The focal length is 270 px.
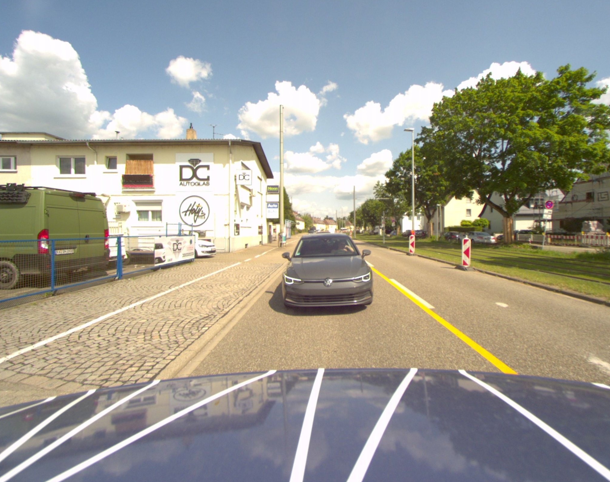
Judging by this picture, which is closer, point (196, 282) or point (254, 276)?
point (196, 282)

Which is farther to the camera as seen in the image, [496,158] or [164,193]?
[496,158]

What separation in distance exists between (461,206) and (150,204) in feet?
193

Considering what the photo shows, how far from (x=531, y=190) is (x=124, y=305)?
92.4 ft

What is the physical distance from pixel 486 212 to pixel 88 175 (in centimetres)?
5431

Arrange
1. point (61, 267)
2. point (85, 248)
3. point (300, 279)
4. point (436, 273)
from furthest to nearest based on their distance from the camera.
point (436, 273)
point (85, 248)
point (61, 267)
point (300, 279)

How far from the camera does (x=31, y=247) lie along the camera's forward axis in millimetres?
7003

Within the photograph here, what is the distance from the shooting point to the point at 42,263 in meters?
7.05

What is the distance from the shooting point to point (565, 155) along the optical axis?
17292mm

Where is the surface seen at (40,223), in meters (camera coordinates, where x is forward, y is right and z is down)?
(7.08, -6.38, -0.44)

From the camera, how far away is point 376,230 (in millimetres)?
77359

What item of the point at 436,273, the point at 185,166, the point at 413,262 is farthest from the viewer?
the point at 185,166

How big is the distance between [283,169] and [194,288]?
1733 centimetres

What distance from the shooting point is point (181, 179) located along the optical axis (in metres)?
18.3

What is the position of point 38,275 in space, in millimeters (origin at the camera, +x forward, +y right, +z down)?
(6166, -5567, 719)

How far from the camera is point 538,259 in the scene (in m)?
14.3

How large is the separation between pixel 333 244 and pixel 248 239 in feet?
51.5

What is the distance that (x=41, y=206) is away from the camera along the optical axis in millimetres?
7133

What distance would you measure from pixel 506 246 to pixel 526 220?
25367mm

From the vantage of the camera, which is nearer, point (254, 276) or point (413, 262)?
point (254, 276)

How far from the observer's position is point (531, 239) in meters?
29.3

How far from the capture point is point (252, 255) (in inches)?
680

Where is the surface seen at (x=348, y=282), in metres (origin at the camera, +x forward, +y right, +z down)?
(4.82, 0.79, 0.72)
